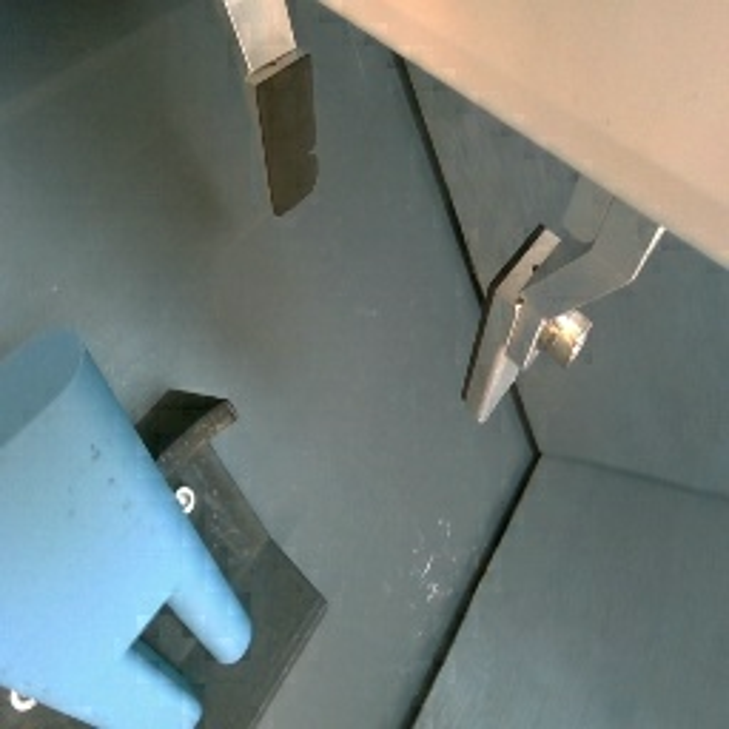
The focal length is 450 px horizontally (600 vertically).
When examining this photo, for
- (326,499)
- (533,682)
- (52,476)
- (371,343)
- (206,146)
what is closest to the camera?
(52,476)

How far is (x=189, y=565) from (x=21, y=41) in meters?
0.168

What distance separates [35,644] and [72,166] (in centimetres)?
14.4

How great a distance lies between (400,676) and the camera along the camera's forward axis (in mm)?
295

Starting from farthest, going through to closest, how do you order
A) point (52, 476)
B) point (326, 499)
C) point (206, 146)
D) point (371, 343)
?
point (371, 343), point (326, 499), point (206, 146), point (52, 476)

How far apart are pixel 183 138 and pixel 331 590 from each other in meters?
0.201

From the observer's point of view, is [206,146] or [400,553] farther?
[400,553]

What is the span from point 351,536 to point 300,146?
17.9 centimetres

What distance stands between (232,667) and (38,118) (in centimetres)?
19.5

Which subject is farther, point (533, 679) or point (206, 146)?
point (533, 679)

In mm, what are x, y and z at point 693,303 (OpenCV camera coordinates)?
(244, -33, 318)

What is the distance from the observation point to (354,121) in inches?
10.72

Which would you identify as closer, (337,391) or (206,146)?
(206,146)

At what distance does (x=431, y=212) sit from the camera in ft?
1.025

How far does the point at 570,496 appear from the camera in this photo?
0.364 m

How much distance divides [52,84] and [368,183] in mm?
165

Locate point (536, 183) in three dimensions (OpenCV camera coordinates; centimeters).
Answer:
(12.4, -9.3, 30.3)

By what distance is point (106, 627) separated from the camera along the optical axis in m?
0.126

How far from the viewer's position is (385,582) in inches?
11.32

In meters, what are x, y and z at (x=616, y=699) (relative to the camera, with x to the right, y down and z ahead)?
(0.180, 0.173, 0.304)

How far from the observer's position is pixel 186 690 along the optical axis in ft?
0.608

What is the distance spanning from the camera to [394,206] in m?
0.292

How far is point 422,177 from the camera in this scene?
1.010ft
